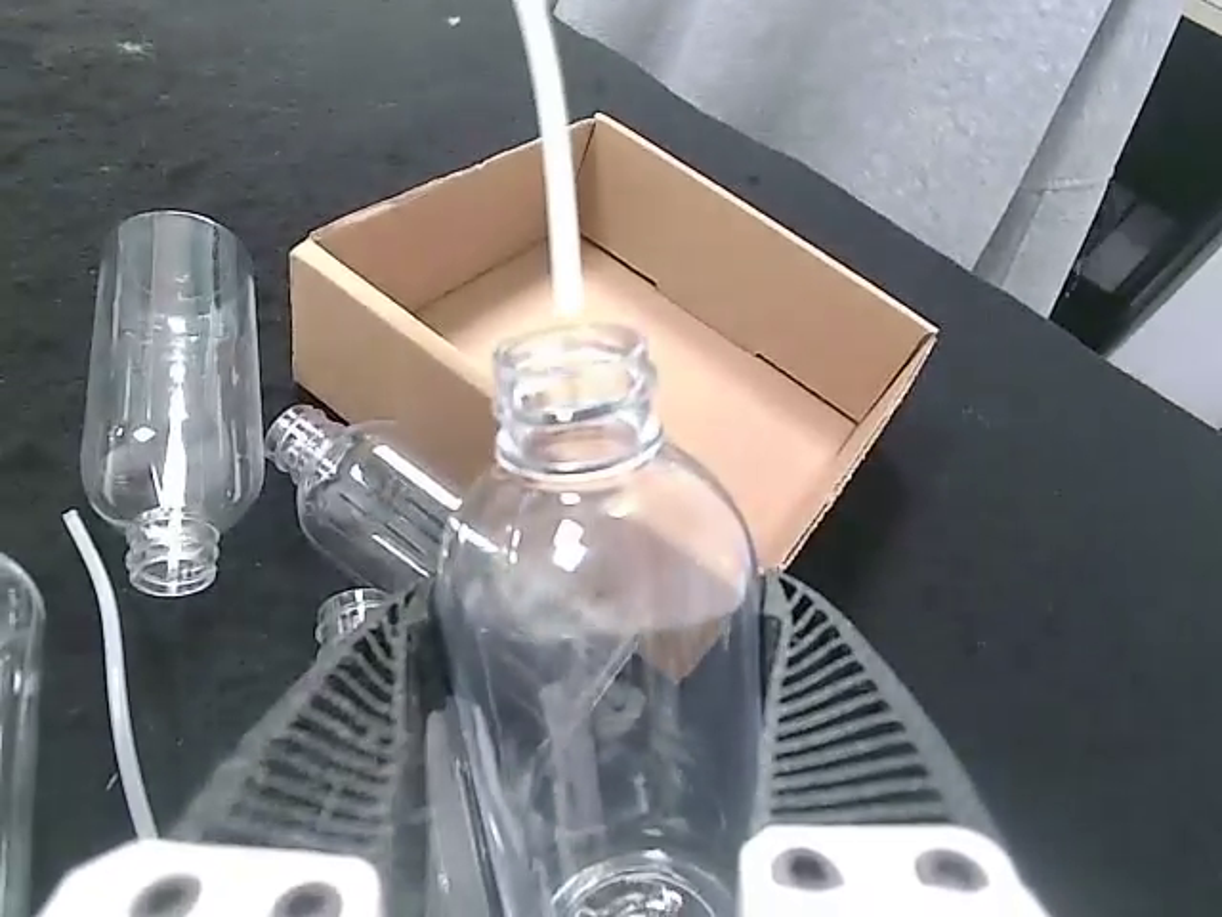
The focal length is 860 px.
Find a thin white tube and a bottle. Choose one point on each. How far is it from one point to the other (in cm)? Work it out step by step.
Thin white tube: at (107, 606), depth ≈ 21.2 cm
Bottle: at (596, 591), depth ≈ 10.5 cm
Gap in the image plane ≈ 12.2 cm
Depth gap = 21.2 - 10.5 = 10.7 cm
Straight-line distance = √(gap in the image plane² + depth gap²) = √(12.2² + 10.7²) = 16.2 cm
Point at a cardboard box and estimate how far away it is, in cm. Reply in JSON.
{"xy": [787, 358], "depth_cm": 33.3}
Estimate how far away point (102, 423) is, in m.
0.21
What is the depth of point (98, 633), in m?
0.21
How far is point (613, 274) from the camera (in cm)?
34.9
